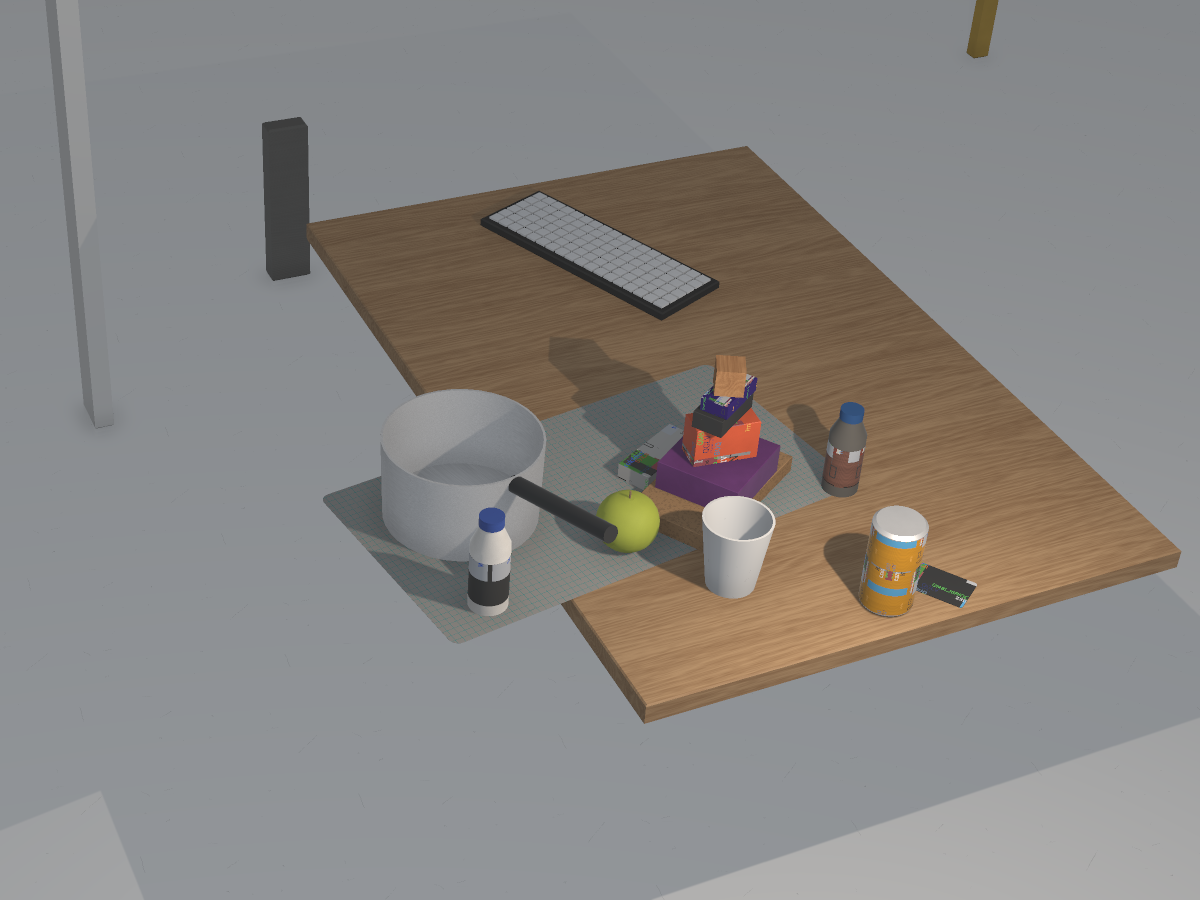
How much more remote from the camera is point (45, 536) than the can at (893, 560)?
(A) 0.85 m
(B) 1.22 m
(B)
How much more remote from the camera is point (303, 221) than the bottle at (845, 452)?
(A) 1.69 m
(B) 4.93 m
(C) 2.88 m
(A)
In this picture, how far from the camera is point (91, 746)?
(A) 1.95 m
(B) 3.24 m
(B)
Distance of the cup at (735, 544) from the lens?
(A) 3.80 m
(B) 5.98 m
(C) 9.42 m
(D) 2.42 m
(D)
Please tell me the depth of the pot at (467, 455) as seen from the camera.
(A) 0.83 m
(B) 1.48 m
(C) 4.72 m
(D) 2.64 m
(D)
